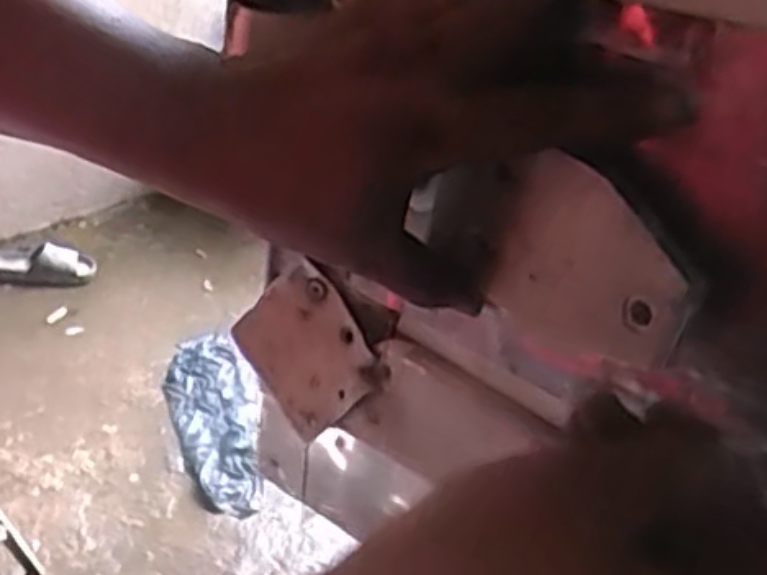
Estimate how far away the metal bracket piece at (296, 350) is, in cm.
52.6
